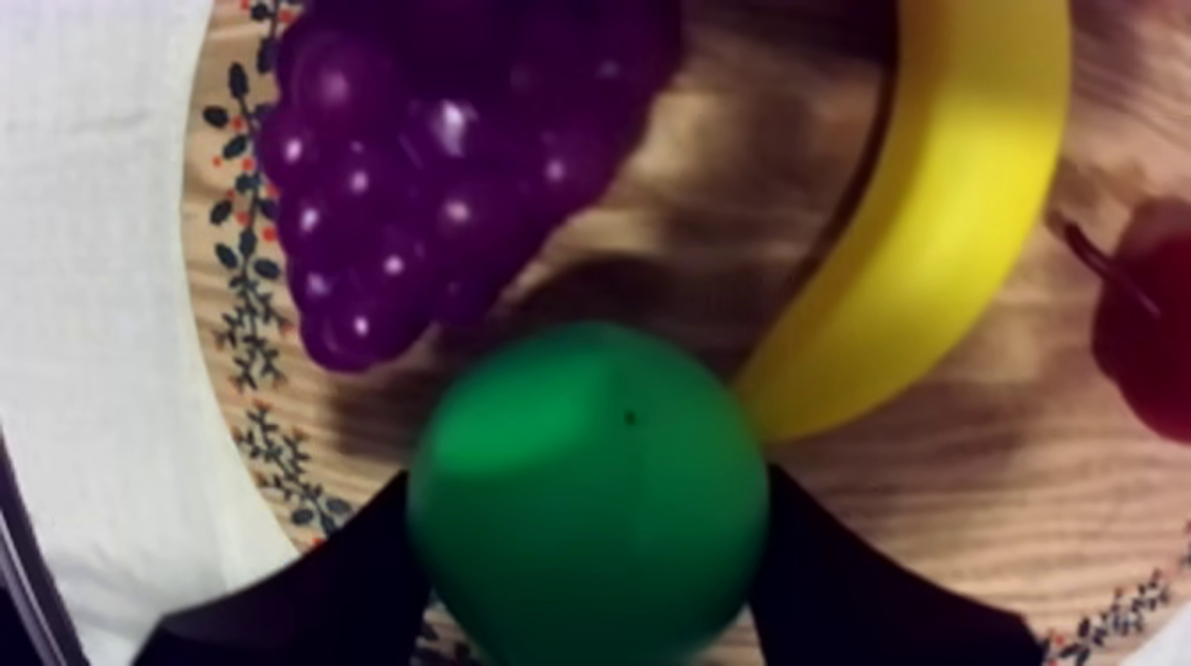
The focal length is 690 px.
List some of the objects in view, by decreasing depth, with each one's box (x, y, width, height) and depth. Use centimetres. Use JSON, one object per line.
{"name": "round wooden plate", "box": [183, 0, 1008, 664], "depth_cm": 14.3}
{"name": "red toy cherry", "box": [1062, 200, 129, 243], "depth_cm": 11.1}
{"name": "yellow toy banana", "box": [737, 0, 335, 443], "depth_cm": 9.7}
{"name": "purple toy grapes", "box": [257, 0, 425, 372], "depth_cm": 9.5}

